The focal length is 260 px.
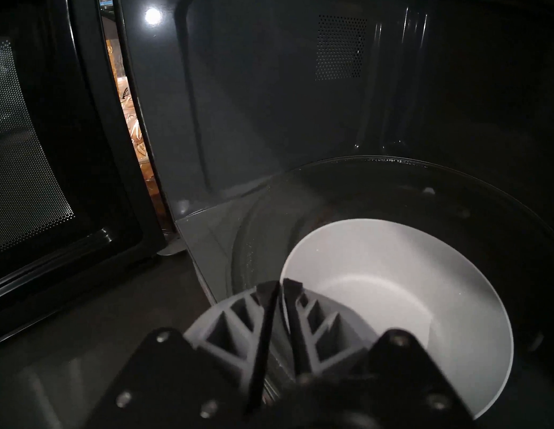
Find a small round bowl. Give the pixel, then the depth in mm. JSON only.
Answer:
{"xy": [403, 288], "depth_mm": 176}

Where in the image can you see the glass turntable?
[495, 197]

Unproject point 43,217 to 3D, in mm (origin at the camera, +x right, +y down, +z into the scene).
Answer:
(-196, 2, 190)

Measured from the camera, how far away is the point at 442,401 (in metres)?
0.050

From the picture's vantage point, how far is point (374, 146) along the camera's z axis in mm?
376

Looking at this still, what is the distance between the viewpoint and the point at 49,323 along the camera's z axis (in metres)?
0.214

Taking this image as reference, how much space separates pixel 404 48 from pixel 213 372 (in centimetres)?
39.3

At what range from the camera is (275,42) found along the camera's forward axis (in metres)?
0.222

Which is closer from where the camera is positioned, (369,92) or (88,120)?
(88,120)

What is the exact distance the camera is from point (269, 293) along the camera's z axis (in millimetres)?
111

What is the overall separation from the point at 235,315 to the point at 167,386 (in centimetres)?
3.6

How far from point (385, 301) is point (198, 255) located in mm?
157

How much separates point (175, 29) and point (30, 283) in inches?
9.54

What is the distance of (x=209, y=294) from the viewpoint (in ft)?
0.659

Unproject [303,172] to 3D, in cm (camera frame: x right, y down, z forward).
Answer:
(3.2, -5.2, 31.6)

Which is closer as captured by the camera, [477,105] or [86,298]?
[86,298]

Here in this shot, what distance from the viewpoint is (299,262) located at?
159 mm

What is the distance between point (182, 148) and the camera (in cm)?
22.8

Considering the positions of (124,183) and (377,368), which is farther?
(124,183)
